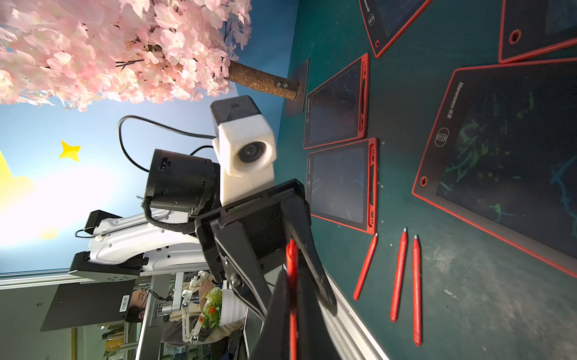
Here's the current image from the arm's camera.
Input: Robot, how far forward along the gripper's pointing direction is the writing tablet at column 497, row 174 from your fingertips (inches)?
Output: 4 in
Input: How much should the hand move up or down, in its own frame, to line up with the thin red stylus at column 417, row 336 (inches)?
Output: 7 in down
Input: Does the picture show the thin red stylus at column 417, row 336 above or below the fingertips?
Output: below
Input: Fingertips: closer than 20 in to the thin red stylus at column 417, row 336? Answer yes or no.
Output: yes
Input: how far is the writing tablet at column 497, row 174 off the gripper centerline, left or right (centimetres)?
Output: 19 cm right
